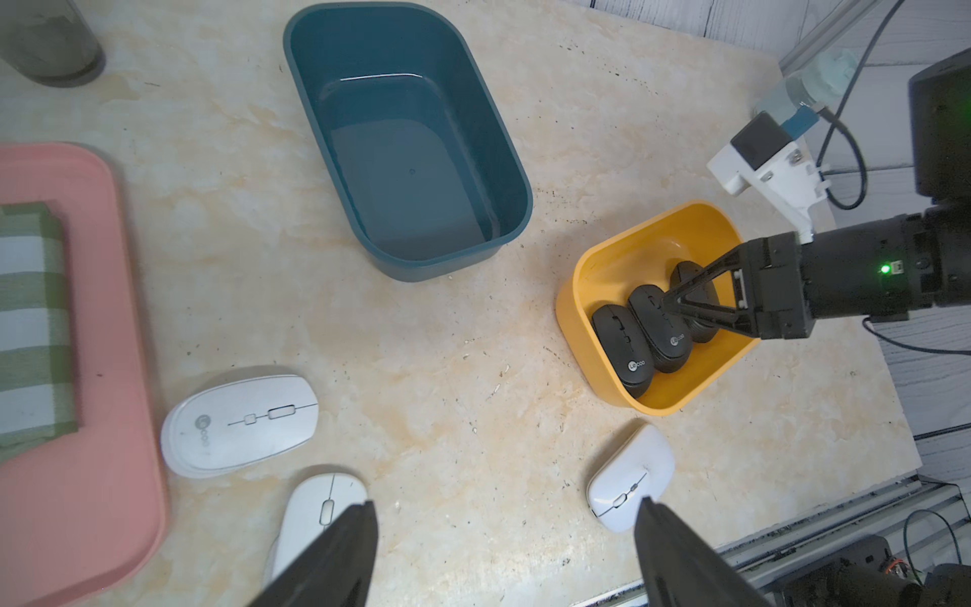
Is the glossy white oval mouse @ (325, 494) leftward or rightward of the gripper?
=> left
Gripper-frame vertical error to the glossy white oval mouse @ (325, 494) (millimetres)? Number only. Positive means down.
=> 135
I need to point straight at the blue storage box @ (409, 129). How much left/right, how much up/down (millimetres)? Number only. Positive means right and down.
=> (-90, -92)
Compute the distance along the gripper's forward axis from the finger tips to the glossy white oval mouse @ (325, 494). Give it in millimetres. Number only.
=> 106
